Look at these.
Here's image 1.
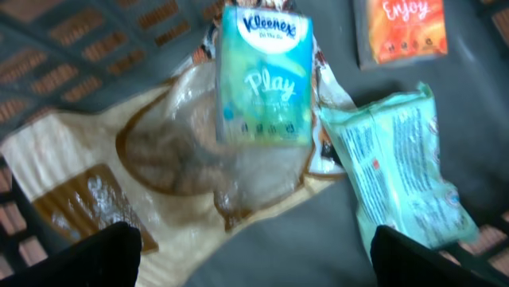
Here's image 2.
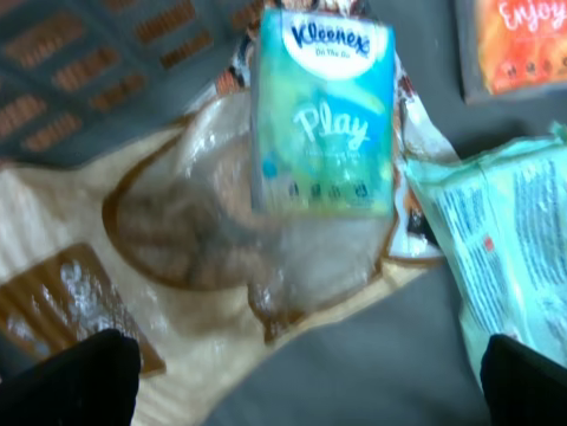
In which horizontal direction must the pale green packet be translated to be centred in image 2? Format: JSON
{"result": "left"}
